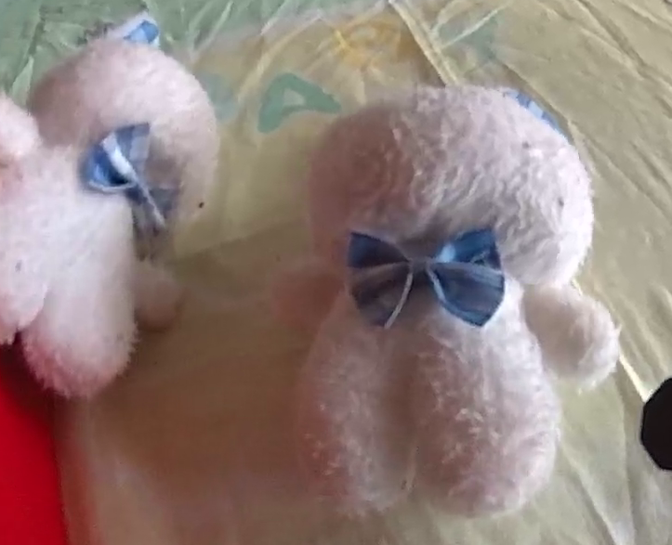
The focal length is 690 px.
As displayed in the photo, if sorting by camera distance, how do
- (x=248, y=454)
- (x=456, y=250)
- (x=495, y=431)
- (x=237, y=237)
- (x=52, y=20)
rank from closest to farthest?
1. (x=495, y=431)
2. (x=456, y=250)
3. (x=248, y=454)
4. (x=237, y=237)
5. (x=52, y=20)

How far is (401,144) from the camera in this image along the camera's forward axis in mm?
167

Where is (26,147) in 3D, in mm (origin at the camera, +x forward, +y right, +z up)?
(196, -96, 41)

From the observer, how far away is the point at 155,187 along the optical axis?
22.0 centimetres

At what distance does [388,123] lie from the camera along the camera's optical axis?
17.1cm

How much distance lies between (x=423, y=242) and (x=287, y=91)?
0.500 feet

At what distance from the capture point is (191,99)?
22.2 cm

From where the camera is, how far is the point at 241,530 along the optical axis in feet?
0.61

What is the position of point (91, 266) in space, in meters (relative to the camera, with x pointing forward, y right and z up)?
(0.194, -0.071, 0.004)

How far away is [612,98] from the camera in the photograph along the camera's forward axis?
269mm

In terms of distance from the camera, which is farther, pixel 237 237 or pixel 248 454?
pixel 237 237

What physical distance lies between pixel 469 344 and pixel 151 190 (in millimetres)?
117

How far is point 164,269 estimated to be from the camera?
0.784 ft

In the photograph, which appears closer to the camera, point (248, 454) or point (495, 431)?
point (495, 431)

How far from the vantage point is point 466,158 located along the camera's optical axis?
164mm

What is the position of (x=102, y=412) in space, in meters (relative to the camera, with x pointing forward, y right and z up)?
(0.216, -0.078, -0.043)

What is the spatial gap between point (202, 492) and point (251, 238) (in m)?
0.09

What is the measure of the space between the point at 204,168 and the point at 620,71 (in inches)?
7.13

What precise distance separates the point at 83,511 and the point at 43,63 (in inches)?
10.52

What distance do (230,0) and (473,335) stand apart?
0.27 m

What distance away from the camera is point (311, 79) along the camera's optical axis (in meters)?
0.30

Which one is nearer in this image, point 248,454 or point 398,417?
point 398,417

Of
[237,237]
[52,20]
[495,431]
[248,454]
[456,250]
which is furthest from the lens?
[52,20]
